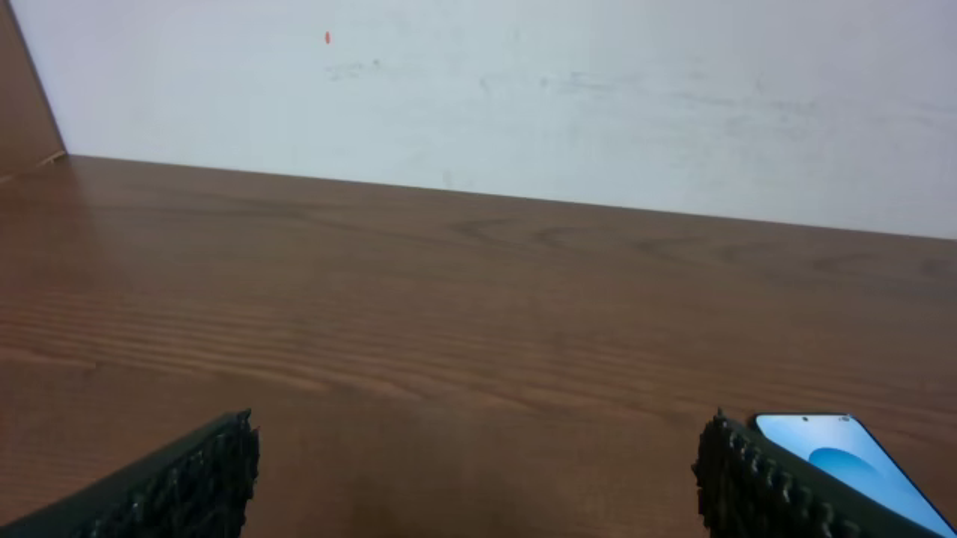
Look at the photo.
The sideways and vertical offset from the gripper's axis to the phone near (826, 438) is 22cm right and 16cm down.
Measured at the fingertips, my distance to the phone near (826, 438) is 31cm.
